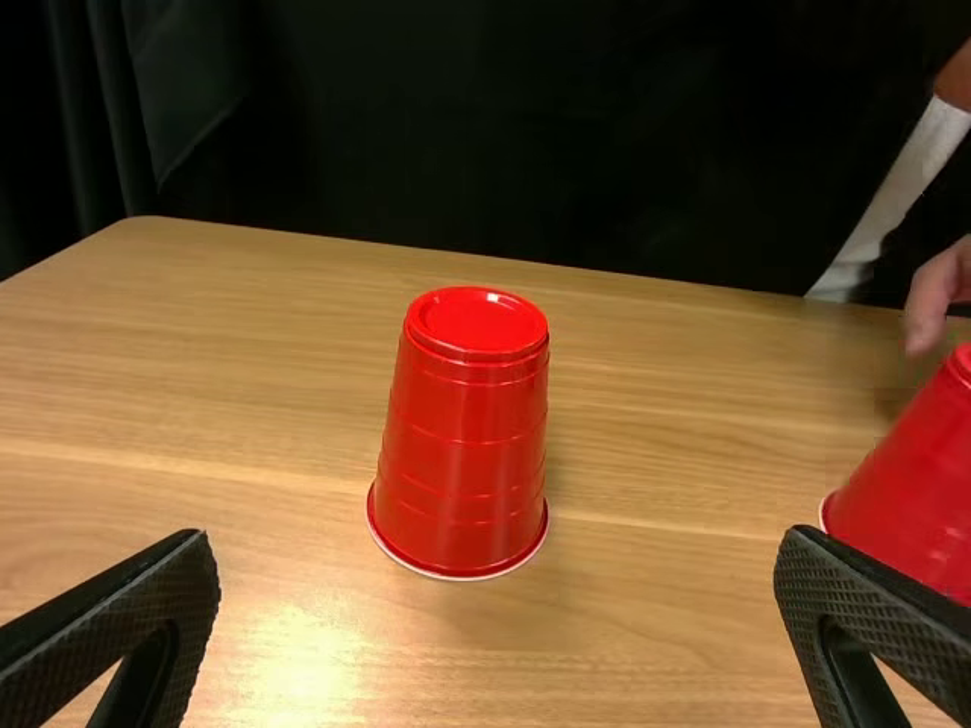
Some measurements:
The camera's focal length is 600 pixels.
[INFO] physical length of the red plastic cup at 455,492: 13.5 centimetres
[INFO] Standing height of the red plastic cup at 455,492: 10.9 centimetres
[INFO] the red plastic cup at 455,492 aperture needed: 7.2 centimetres
